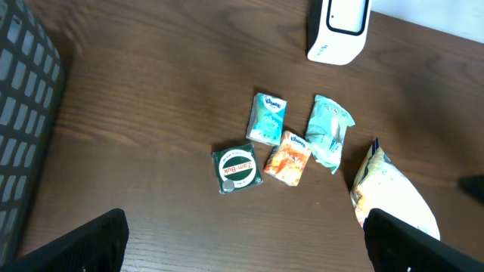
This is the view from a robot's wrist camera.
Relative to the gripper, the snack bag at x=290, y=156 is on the right.
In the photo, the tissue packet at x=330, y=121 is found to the right of the gripper.
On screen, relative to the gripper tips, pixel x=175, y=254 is lower.
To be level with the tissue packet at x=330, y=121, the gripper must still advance 29.9 cm.
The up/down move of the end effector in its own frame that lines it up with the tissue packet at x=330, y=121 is 8.1 cm down.
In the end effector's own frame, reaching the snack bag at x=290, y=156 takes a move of 7.0 cm right, 12.0 cm down and 25.4 cm forward.
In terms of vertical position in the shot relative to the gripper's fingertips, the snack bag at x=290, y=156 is further up.
